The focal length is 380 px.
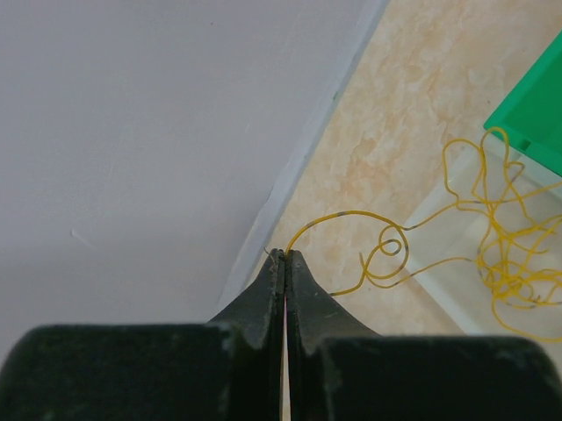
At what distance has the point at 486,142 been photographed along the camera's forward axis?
278mm

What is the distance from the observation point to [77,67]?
1.243 ft

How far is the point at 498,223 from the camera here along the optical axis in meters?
0.330

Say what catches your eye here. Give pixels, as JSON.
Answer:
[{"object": "yellow cable", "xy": [522, 254]}]

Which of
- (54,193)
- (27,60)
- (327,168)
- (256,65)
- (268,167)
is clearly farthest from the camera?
(268,167)

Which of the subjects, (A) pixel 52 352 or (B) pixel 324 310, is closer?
(A) pixel 52 352

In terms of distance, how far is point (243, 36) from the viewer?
448 mm

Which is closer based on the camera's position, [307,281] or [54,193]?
[307,281]

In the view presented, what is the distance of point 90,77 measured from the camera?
38.9 cm

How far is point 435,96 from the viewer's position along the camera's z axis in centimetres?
40.4

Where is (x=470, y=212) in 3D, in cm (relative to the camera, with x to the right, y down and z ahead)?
(16.6, 0.2, 32.9)

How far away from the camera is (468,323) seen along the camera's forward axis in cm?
26.4

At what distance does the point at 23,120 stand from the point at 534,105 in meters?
0.457

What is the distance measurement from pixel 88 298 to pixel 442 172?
47.0 cm

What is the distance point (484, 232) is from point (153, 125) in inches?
14.57

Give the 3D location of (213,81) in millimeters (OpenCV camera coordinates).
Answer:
(-81, -156, 457)

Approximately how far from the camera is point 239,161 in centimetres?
53.2

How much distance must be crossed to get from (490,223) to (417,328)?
125 mm
